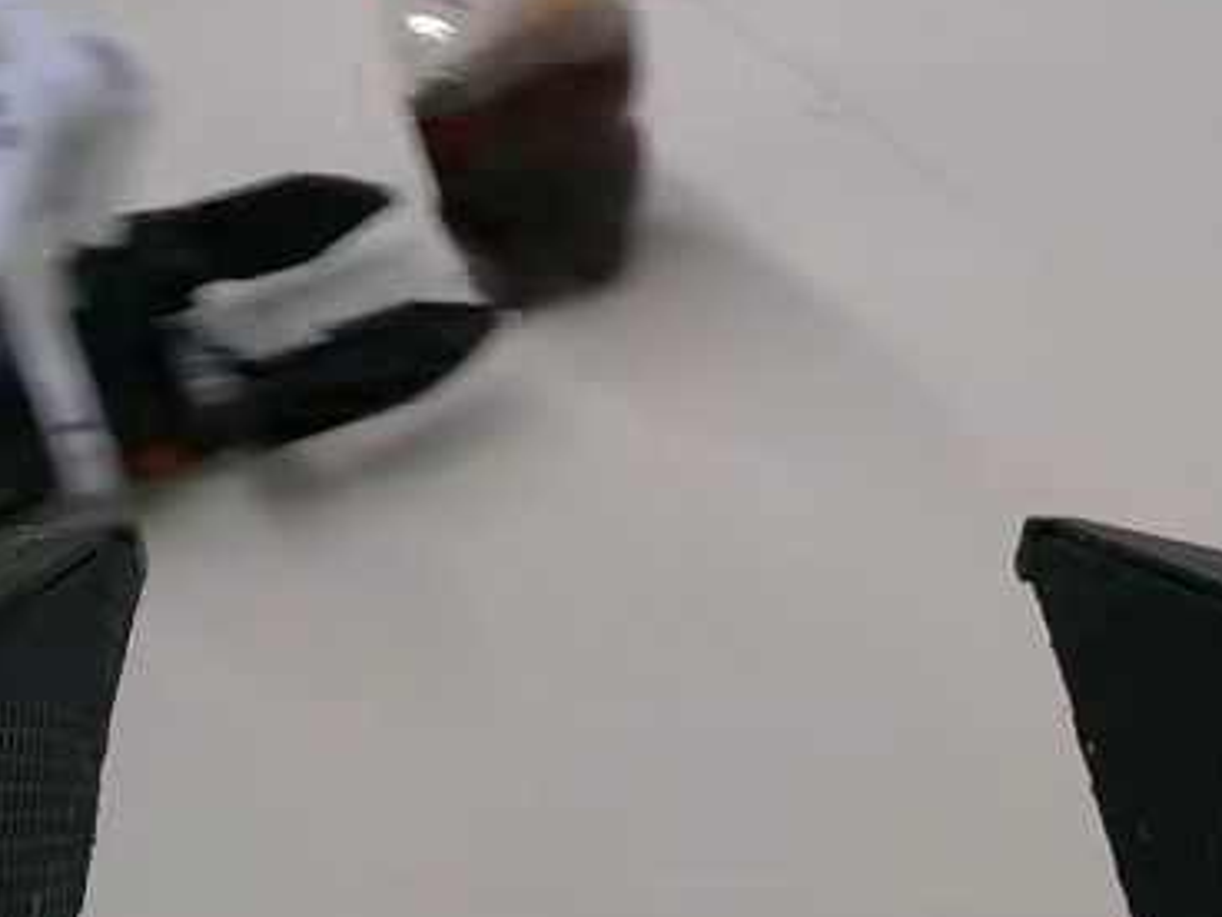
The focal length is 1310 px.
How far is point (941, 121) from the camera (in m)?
0.432
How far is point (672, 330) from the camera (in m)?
0.376
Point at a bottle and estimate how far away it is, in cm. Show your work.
Location: (516, 28)
Edges: (395, 15), (634, 3)
Apparent size = √((634 - 395)² + (15 - 3)²) = 239 px
Actual size ≈ 6.5 cm
Distance from the camera = focal length × actual size / apparent size = 1310 × 6.5 / 239 = 35.6 cm
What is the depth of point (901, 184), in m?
0.411
